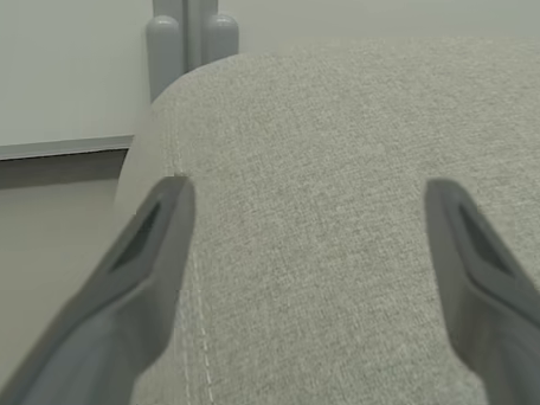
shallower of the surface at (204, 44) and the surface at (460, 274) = the surface at (460, 274)
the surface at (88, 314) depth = 8 cm
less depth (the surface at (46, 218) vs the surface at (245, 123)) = the surface at (245, 123)
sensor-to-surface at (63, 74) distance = 67 cm
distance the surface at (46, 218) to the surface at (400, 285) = 61 cm
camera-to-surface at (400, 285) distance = 20 cm
